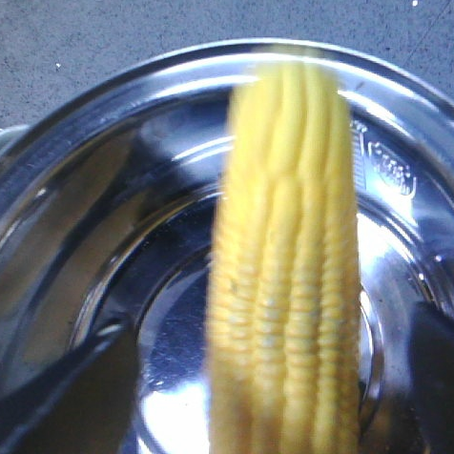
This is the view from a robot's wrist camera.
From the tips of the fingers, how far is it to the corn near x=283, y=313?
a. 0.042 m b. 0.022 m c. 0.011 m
c
